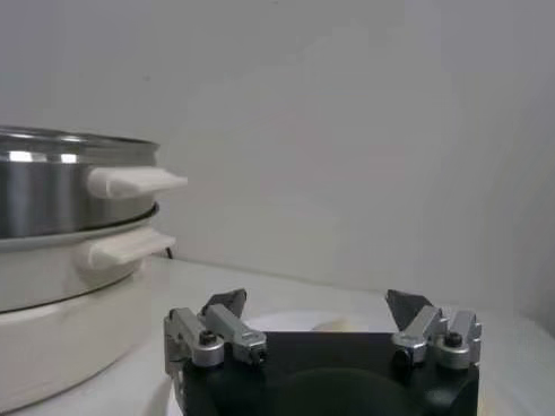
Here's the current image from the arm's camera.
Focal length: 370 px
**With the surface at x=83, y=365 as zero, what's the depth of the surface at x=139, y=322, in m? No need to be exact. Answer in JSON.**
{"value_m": 0.07}

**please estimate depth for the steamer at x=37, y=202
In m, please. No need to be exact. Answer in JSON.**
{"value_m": 0.28}

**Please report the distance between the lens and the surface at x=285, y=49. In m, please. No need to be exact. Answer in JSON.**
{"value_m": 0.61}

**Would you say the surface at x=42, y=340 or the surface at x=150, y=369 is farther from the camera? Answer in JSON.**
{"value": "surface at x=150, y=369"}

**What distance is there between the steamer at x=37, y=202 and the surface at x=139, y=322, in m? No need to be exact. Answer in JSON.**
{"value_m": 0.18}

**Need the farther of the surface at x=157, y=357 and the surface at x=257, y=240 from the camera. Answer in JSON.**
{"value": "surface at x=257, y=240"}

